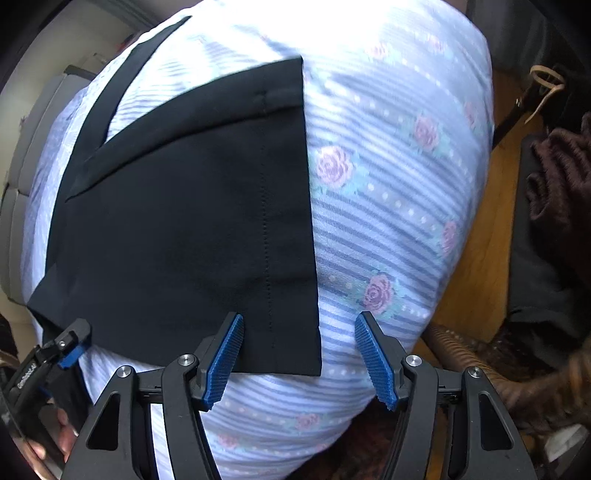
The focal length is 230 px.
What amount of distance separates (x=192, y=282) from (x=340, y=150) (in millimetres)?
106

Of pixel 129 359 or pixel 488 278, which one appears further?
pixel 488 278

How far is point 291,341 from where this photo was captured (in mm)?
107

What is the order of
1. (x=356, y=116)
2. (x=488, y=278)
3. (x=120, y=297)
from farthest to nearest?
(x=488, y=278)
(x=120, y=297)
(x=356, y=116)

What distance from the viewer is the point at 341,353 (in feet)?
0.350

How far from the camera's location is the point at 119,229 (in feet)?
0.406

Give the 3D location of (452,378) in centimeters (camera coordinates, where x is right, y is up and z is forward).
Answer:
(5.7, -4.6, 6.1)

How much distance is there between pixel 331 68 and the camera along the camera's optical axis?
9.8 cm

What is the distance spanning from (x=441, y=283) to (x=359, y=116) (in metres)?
0.104

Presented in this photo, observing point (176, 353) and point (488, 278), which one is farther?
point (488, 278)

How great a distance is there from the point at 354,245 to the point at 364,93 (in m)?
0.083

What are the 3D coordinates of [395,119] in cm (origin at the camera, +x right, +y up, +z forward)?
(5.1, 7.2, 9.9)

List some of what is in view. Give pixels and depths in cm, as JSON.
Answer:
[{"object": "floral bedsheet", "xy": [388, 221], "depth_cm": 10.3}]

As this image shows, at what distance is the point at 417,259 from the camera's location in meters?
0.108

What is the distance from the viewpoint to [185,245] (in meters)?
0.118

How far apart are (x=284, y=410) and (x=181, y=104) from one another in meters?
0.205

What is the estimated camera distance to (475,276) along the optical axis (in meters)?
0.672

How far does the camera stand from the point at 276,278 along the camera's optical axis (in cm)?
10.8
